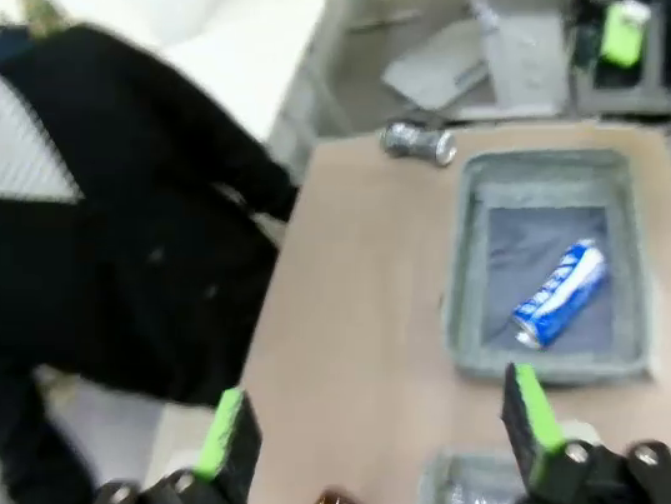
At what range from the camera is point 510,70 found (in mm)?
1591

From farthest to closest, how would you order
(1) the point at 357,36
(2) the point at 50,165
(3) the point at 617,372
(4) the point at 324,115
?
(1) the point at 357,36
(4) the point at 324,115
(2) the point at 50,165
(3) the point at 617,372

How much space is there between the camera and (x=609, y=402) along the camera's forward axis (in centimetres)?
42.3

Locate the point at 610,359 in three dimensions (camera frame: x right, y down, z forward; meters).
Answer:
(0.310, 0.119, 0.436)

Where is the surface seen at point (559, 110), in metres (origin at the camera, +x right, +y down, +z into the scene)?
(0.915, -0.593, 1.655)

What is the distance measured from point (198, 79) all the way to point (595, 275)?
1152 mm

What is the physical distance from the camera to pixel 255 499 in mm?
539

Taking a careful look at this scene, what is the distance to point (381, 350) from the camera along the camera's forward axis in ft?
1.890

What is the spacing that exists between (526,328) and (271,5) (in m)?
1.498

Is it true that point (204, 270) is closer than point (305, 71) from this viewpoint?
Yes

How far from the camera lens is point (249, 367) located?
649 millimetres

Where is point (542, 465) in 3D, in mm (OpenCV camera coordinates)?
(48, 49, 89)

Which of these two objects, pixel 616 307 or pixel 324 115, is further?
pixel 324 115

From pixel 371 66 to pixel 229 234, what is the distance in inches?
77.21

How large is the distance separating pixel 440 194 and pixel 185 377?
1.536 feet

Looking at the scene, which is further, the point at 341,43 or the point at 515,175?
the point at 341,43

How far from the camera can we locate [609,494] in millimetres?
80

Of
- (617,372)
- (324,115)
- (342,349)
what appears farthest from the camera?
(324,115)

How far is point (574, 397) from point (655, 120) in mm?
1542

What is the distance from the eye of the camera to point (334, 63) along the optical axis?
2.511 m

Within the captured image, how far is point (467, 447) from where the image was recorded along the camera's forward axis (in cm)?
47.0

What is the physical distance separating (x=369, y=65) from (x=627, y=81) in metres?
1.389

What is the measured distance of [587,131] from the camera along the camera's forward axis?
1.972 feet
